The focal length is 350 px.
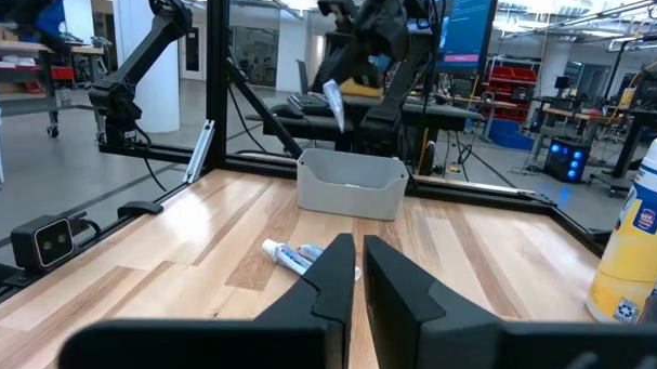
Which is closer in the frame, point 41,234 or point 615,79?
point 41,234

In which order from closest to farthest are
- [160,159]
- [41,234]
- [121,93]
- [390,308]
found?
[390,308] < [41,234] < [121,93] < [160,159]

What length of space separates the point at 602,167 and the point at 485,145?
1.471 m

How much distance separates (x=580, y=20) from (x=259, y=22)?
4073mm

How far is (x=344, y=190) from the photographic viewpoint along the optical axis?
0.597 meters

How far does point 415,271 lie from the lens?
0.257ft

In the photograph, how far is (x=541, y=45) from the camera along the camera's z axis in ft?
15.410

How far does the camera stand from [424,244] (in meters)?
0.547

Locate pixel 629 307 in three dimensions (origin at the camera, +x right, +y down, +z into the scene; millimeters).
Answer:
(321, 132, 372)

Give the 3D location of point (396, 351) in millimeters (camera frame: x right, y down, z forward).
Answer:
(14, 34, 71)

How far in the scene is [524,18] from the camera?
4.572m

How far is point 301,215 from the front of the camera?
60.0cm

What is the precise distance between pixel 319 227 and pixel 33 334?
0.363 meters

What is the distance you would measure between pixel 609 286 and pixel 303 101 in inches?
42.24

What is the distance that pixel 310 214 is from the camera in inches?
23.99

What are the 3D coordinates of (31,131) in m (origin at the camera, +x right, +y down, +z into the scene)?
(-3.092, -0.552, 3.608)

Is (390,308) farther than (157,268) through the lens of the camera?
No

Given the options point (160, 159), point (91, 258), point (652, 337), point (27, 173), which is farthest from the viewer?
point (27, 173)

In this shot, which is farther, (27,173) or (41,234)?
(27,173)

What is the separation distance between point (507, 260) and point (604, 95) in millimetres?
5180

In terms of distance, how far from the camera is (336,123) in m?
1.142

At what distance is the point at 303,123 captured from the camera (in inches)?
43.92

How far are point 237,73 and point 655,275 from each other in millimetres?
723
